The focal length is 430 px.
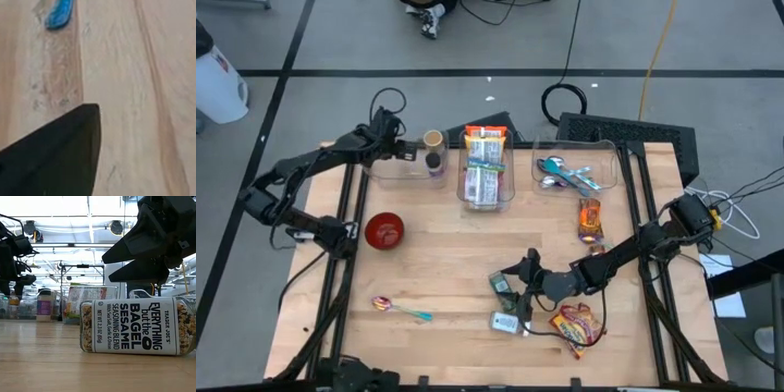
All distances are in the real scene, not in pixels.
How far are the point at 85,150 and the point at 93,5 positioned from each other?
0.774 ft

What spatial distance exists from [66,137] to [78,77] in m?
0.187

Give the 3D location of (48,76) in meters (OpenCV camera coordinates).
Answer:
(-0.031, -0.015, 0.285)

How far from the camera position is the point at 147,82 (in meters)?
0.251

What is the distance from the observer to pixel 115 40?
0.933ft

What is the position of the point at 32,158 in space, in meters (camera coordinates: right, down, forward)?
(-0.011, 0.010, 0.079)

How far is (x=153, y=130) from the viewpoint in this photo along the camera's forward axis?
22.8 centimetres

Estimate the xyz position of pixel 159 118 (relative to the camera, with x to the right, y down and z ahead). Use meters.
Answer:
(0.034, 0.011, 0.231)

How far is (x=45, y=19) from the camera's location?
1.071 ft

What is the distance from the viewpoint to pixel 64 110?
10.22 inches

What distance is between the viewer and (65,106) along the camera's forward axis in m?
0.262

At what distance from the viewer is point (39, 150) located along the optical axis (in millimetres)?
82

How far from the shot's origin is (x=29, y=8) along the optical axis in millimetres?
344

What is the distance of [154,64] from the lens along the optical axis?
0.849 feet
